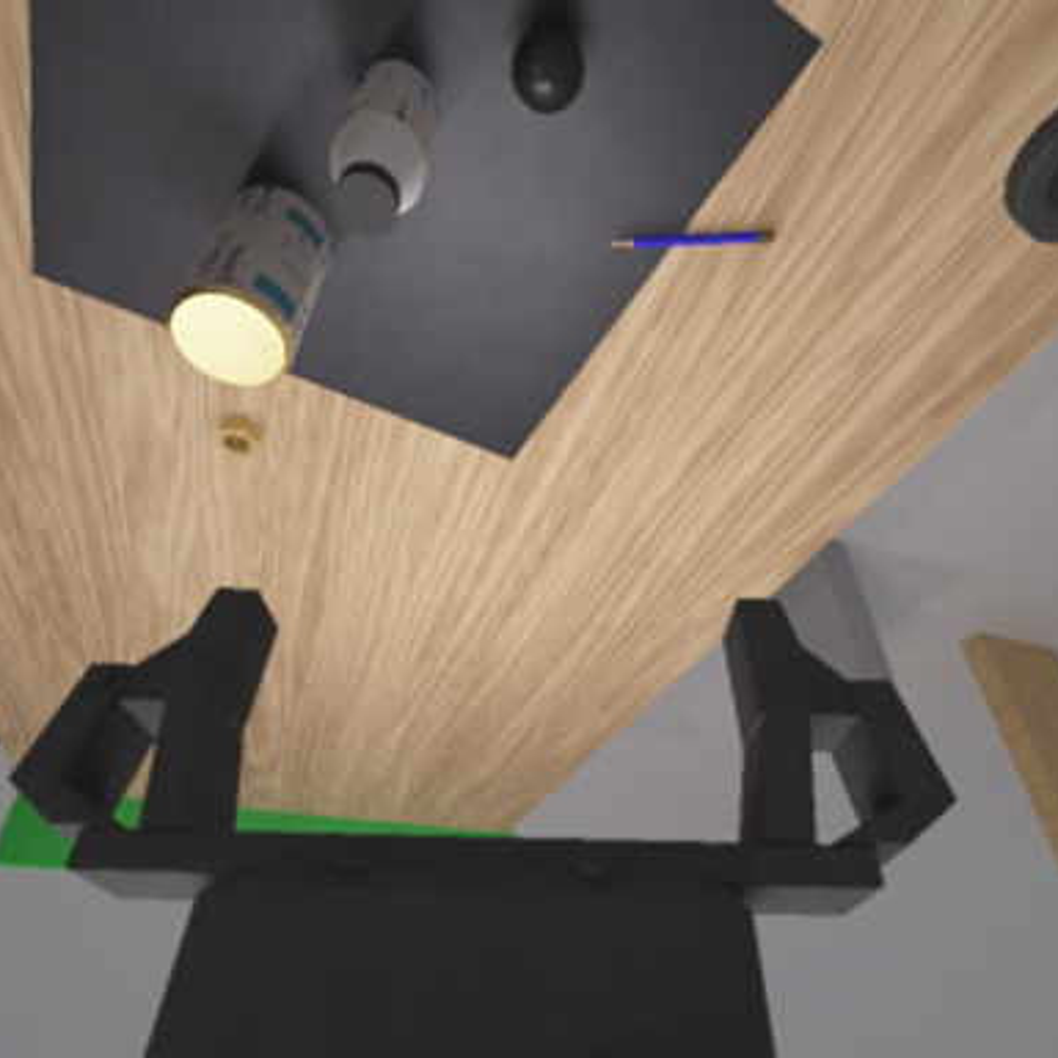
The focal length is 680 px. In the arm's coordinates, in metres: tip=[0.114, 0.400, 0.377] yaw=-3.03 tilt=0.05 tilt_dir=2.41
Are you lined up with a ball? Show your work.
Ball: pixel (546, 70)
Where the gripper would land: (519, 55)
Offset right in the image ≈ 0.014 m
Offset up in the image ≈ -0.004 m
Image right, in the arm's axes = (cos(yaw), sin(yaw)) = (cos(-3.03), sin(-3.03)) = (-0.994, -0.111)
Image up, in the arm's axes = (-sin(yaw), cos(yaw)) = (0.111, -0.994)
Move = offset right × image right + offset up × image up = 0.014 × (-0.994, -0.111) + (-0.004) × (0.111, -0.994) = (-0.014, 0.002) m
Target = tip + move = (0.114, 0.400) + (-0.014, 0.002) = (0.100, 0.402) m
Length of the move = √((-0.014)² + 0.002²) = 0.014 m
Lined up (within 0.02 m)? 0.014 < 0.02, so yes
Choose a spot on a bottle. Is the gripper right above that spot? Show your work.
Bottle: pixel (384, 147)
Where the gripper would land: (519, 55)
Offset right in the image ≈ -0.063 m
Offset up in the image ≈ -0.018 m
Image right, in the arm's axes = (cos(yaw), sin(yaw)) = (cos(-3.03), sin(-3.03)) = (-0.994, -0.111)
Image up, in the arm's axes = (-sin(yaw), cos(yaw)) = (0.111, -0.994)
Move = offset right × image right + offset up × image up = -0.063 × (-0.994, -0.111) + (-0.018) × (0.111, -0.994) = (0.061, 0.025) m
Target = tip + move = (0.114, 0.400) + (0.061, 0.025) = (0.175, 0.425) m
Length of the move = √(0.061² + 0.025²) = 0.066 m
Lined up (within 0.02 m)? 0.066 ≥ 0.02, so no
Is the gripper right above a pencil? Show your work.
Pencil: pixel (698, 238)
Where the gripper would land: (519, 55)
Offset right in the image ≈ 0.117 m
Offset up in the image ≈ -0.110 m
Image right, in the arm's axes = (cos(yaw), sin(yaw)) = (cos(-3.03), sin(-3.03)) = (-0.994, -0.111)
Image up, in the arm's axes = (-sin(yaw), cos(yaw)) = (0.111, -0.994)
Move = offset right × image right + offset up × image up = 0.117 × (-0.994, -0.111) + (-0.110) × (0.111, -0.994) = (-0.129, 0.096) m
Target = tip + move = (0.114, 0.400) + (-0.129, 0.096) = (-0.015, 0.496) m
Length of the move = √((-0.129)² + 0.096²) = 0.161 m
Lined up (within 0.02 m)? 0.161 ≥ 0.02, so no
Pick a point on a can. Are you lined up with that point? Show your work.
Can: pixel (252, 287)
Where the gripper would land: (519, 55)
Offset right in the image ≈ -0.143 m
Offset up in the image ≈ -0.083 m
Image right, in the arm's axes = (cos(yaw), sin(yaw)) = (cos(-3.03), sin(-3.03)) = (-0.994, -0.111)
Image up, in the arm's axes = (-sin(yaw), cos(yaw)) = (0.111, -0.994)
Move = offset right × image right + offset up × image up = -0.143 × (-0.994, -0.111) + (-0.083) × (0.111, -0.994) = (0.133, 0.098) m
Target = tip + move = (0.114, 0.400) + (0.133, 0.098) = (0.247, 0.498) m
Length of the move = √(0.133² + 0.098²) = 0.165 m
Lined up (within 0.02 m)? 0.165 ≥ 0.02, so no
